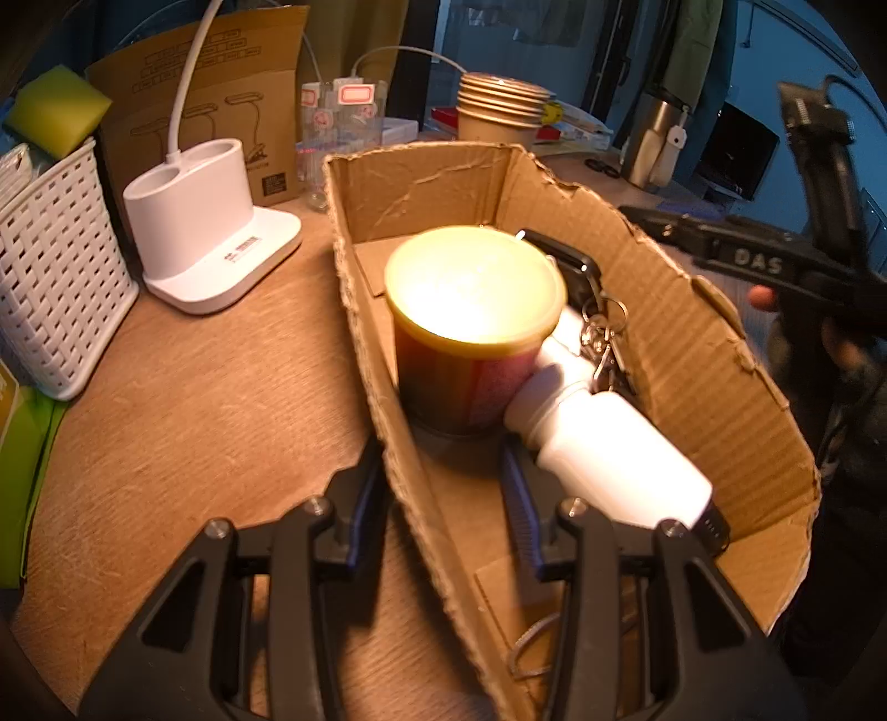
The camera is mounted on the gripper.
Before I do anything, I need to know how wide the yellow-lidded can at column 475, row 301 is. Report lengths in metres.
About 0.048 m.
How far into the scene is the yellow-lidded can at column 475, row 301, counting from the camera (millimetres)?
Maybe 94 mm.
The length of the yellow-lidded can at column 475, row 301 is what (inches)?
It's 3.0 in long.
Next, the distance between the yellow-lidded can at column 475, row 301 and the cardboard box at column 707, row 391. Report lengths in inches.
Looks like 4.2 in.
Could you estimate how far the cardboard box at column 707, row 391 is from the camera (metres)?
0.110 m.
